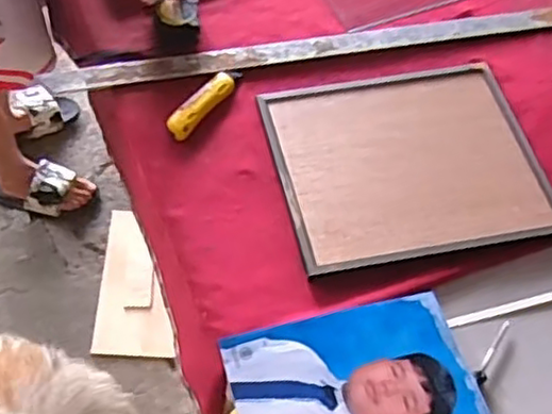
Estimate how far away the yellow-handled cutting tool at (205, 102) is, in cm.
97.6
